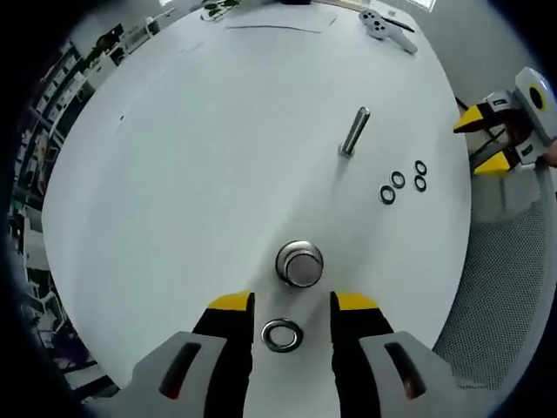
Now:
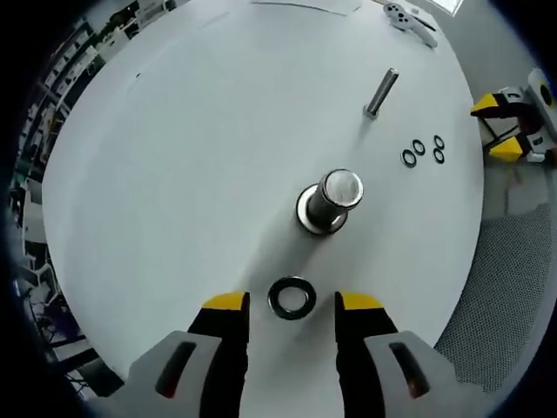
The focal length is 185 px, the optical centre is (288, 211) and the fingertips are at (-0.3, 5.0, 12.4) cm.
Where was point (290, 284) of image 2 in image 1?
[280, 325]
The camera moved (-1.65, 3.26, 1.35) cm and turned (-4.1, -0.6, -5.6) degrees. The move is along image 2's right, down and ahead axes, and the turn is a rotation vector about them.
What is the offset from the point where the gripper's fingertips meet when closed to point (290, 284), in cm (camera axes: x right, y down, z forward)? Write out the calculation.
Same point in image 1: (280, 325)
Lens distortion: too large to triangulate
Depth ≈ 13.2 cm
Right of the camera ≈ 0.1 cm
Down from the camera ≈ 5.5 cm
Offset = (right, down, depth) - fingertips = (0.1, 5.5, 13.2) - (-0.3, 5.0, 12.4) = (0.4, 0.5, 0.8) cm
Between the fingers? maybe
